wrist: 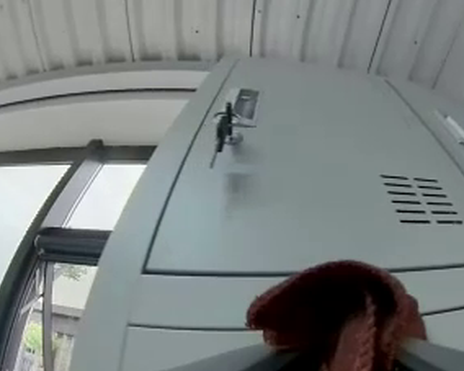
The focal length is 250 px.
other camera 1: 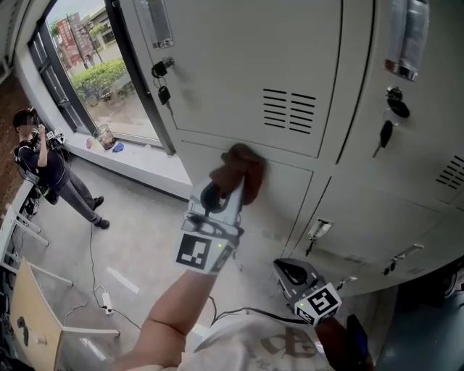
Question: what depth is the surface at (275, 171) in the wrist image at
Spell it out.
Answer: Twenty-one centimetres.

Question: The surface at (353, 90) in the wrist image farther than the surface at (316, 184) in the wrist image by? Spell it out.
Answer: Sixteen centimetres.

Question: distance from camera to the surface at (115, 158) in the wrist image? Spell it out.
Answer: One hundred fifty-five centimetres.

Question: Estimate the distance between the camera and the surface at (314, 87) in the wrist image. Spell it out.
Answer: Thirty-five centimetres.

